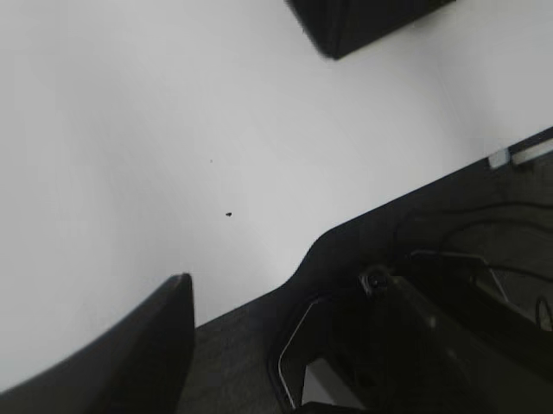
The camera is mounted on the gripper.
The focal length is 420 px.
The nearer to the camera, of the spot at column 255, row 268 and the spot at column 310, row 365, is the spot at column 255, row 268.
The range offset of the spot at column 451, row 211 beyond the spot at column 355, row 59 is 80.1 cm.
The spot at column 295, row 352 sits deeper in the scene than the spot at column 169, row 254, by 70.3 cm.
The distance from the camera to the black bag at pixel column 363, row 21 is 35.9 cm.
Measured in 3D, the distance from the spot at column 255, row 268 to the black bag at pixel column 363, row 21 is 22.9 cm.
The photo places the spot at column 410, row 394 at a depth of 9.4 cm.
